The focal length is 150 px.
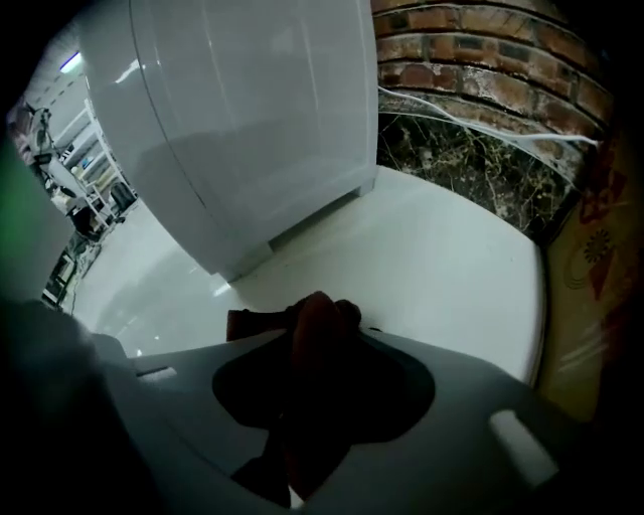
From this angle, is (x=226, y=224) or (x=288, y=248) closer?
(x=226, y=224)

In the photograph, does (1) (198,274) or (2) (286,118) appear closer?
(2) (286,118)

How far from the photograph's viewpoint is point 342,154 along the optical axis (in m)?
0.168

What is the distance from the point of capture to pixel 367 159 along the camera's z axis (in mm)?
201

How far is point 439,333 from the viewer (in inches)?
4.35

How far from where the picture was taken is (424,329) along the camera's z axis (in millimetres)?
116

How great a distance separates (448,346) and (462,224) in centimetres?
17.8

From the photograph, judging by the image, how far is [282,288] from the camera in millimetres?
158

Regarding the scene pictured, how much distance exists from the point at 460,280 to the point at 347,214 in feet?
0.554

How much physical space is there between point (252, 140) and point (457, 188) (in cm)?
33.4

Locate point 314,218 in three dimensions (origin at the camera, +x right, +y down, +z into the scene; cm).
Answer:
(-1.4, -5.3, 22.2)

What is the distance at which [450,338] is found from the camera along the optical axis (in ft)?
0.345

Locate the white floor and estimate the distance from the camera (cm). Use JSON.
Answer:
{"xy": [454, 251], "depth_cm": 15.7}

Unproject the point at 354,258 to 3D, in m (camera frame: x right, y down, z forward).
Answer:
(0.035, 0.004, 0.172)

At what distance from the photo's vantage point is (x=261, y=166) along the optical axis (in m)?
0.117

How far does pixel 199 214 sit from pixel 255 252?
0.240ft

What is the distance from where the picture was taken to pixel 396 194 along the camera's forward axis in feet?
0.788

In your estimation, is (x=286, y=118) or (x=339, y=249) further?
(x=339, y=249)
